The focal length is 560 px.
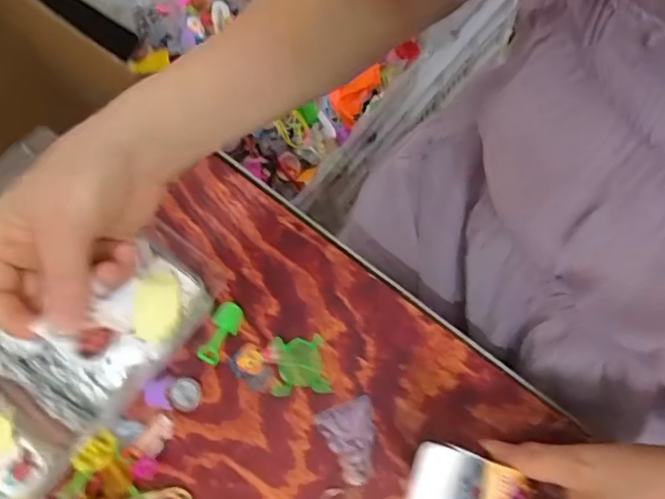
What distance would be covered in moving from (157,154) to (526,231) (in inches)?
8.18

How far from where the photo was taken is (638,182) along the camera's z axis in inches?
8.74

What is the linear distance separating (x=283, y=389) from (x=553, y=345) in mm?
201

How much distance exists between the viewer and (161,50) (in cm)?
81.5

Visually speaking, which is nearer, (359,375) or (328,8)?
(328,8)

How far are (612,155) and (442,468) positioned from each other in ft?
0.66

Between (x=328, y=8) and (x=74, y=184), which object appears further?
(x=328, y=8)

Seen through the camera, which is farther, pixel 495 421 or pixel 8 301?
pixel 495 421

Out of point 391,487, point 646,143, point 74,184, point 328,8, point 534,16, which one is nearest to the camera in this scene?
point 646,143

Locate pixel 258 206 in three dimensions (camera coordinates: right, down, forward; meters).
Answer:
(-0.063, -0.037, 0.482)

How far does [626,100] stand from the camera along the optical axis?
8.21 inches

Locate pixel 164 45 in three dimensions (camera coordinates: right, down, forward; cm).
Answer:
(-23.9, -29.2, 81.7)

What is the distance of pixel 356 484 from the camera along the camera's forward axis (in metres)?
0.40

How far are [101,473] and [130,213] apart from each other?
21.4 cm

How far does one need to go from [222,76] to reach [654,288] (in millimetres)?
259

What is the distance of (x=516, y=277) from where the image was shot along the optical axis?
0.40 meters

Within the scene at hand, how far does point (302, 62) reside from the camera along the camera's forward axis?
1.161ft

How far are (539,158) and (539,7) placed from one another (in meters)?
0.07

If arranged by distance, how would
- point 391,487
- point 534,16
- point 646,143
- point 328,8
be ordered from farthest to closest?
point 391,487
point 328,8
point 534,16
point 646,143

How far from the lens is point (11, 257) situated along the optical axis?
1.028ft

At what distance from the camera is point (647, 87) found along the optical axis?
7.93 inches

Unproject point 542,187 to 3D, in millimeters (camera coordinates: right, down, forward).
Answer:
(100, -29, 260)

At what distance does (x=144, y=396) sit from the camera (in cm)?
42.9
